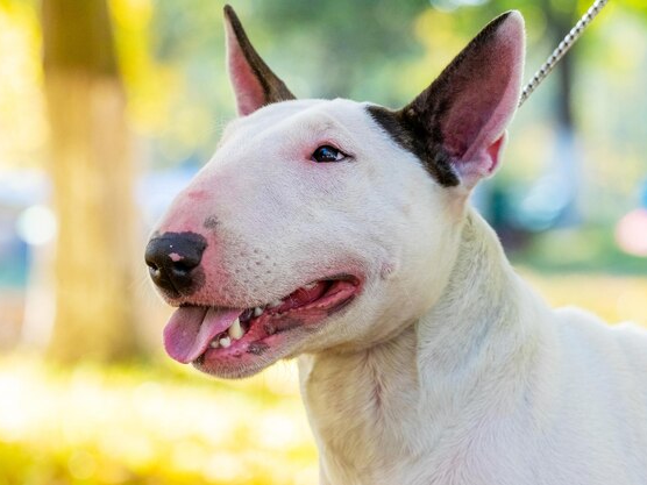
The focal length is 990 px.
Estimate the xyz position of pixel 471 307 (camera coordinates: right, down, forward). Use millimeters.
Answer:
(392, 172, 2628)

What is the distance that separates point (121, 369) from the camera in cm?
779

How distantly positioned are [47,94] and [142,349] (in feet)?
7.43

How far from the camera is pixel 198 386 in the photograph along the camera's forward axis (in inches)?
284

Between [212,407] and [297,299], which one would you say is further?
[212,407]

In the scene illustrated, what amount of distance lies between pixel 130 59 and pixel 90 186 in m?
7.69

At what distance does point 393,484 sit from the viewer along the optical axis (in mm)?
2538

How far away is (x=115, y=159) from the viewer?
8267 mm

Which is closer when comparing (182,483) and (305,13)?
(182,483)

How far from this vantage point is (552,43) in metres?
25.5

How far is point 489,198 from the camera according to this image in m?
26.5

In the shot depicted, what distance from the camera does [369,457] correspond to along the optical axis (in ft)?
8.54

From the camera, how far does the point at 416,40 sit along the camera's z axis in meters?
28.2

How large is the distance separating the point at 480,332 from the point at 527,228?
23543 mm

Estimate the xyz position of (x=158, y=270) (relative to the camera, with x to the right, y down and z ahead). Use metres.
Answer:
(-0.38, 0.06, 2.30)

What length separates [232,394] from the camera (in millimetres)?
6967

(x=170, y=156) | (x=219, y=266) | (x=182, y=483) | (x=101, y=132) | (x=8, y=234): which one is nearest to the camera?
(x=219, y=266)

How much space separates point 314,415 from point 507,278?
65 cm

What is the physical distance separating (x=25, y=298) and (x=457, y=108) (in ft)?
45.8

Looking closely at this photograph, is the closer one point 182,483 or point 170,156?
point 182,483

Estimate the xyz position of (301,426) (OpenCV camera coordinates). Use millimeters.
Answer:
(-130, 1110, 5996)

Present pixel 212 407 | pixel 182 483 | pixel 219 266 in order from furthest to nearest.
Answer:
pixel 212 407 → pixel 182 483 → pixel 219 266

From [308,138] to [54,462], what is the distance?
3095 mm
